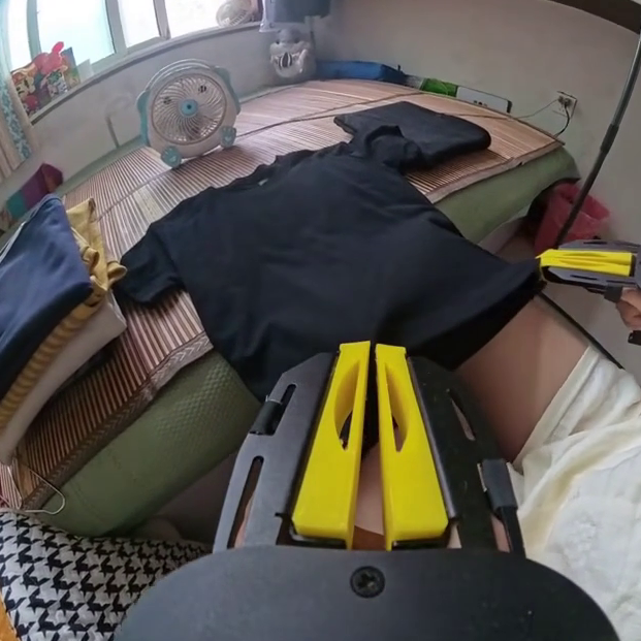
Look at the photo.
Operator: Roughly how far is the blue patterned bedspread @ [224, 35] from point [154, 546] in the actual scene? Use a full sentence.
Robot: This image doesn't seem to have a blue patterned bedspread in it.
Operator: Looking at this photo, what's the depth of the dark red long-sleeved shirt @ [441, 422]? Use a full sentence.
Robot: The camera can't see the dark red long-sleeved shirt from here.
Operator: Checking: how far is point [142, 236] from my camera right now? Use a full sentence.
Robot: In this image, the depth of point [142, 236] is roughly 22.2 in.
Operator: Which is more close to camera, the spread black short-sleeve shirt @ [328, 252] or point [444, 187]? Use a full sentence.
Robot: Depth-wise, of the spread black short-sleeve shirt @ [328, 252] and point [444, 187], the nearer is the spread black short-sleeve shirt @ [328, 252].
